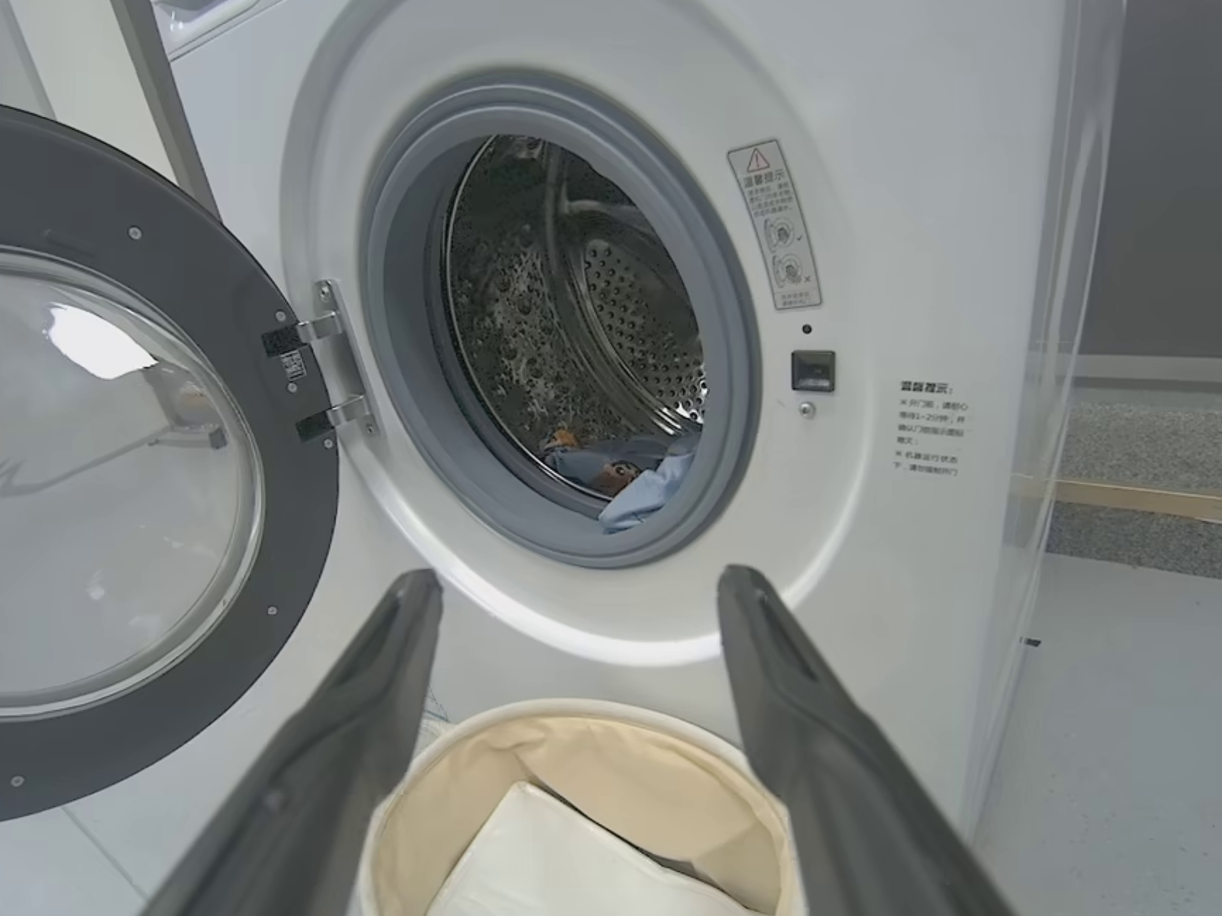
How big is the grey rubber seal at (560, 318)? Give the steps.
Real size ≈ 33.7 cm
Endpoints: (446, 89), (676, 550)
Size in pixels = √((676 - 446)² + (550 - 89)²) = 515 px
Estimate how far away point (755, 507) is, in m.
0.442
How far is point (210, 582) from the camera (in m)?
0.554
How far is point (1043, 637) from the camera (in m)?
0.808
